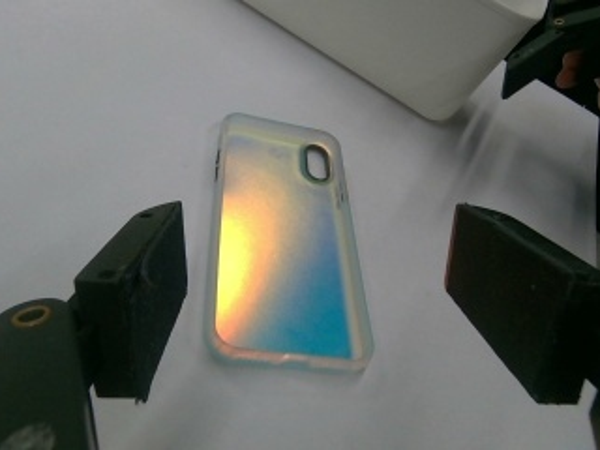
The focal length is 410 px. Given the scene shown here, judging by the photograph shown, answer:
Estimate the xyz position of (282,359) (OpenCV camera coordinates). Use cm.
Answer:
(-0.8, 5.7, 17.3)

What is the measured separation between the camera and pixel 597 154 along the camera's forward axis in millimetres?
409

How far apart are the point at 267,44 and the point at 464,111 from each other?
0.592 ft

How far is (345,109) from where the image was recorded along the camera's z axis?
302mm

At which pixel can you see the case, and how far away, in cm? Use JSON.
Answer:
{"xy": [285, 254], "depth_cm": 20.5}

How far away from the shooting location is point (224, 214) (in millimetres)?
206

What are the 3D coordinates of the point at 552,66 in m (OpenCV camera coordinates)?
(0.150, -0.095, 0.251)

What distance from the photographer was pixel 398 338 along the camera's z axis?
200 millimetres

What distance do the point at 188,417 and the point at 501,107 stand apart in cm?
38.3

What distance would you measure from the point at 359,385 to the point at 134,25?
0.883 feet

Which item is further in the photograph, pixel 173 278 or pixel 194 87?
pixel 194 87

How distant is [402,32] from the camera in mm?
294

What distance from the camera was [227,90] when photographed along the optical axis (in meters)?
0.267

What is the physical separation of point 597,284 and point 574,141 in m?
0.408

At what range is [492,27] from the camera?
265 mm

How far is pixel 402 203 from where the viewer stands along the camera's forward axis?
261 millimetres

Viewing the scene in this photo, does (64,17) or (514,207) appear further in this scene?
(514,207)

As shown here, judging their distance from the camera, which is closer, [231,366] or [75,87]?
[231,366]
